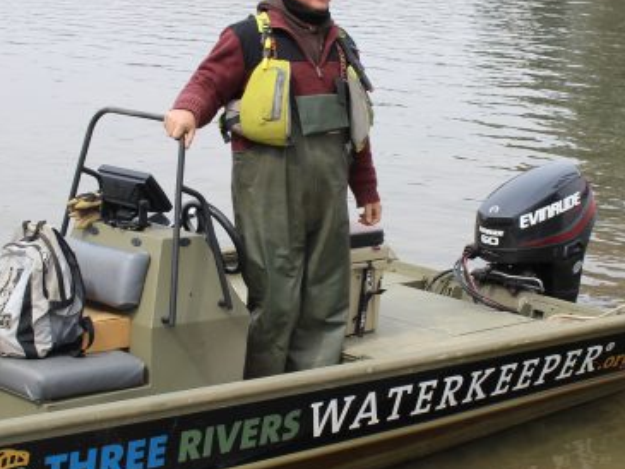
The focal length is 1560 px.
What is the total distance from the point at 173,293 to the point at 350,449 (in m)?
1.08

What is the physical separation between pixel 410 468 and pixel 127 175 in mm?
1892

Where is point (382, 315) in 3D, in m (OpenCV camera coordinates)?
(0.33, 0.39, 7.37)

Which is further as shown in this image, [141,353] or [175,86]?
[175,86]

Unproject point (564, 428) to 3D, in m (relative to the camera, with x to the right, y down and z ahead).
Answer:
(1.23, 0.95, 7.56)

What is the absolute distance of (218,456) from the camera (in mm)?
5684

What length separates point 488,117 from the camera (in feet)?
56.1

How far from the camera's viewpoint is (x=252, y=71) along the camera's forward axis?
19.4 ft

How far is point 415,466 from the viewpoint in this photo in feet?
22.7

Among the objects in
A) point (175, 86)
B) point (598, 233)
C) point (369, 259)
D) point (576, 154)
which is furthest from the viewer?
point (175, 86)

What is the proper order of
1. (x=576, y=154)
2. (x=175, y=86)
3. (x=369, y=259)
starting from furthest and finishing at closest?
(x=175, y=86), (x=576, y=154), (x=369, y=259)

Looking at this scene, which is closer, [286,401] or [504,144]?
[286,401]

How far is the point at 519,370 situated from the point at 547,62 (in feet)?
51.5

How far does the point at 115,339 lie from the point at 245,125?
94 cm

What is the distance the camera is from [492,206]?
785 cm

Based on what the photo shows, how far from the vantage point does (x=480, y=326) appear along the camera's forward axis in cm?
724

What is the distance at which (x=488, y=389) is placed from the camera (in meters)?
6.86

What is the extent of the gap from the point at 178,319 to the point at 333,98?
1.04 metres

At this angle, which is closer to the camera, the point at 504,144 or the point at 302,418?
the point at 302,418

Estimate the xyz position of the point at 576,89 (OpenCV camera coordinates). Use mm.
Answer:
(3291, -1807, 19304)

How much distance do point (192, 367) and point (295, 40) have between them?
131 cm

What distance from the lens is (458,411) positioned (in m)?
6.78

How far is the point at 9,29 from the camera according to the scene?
23.2 metres
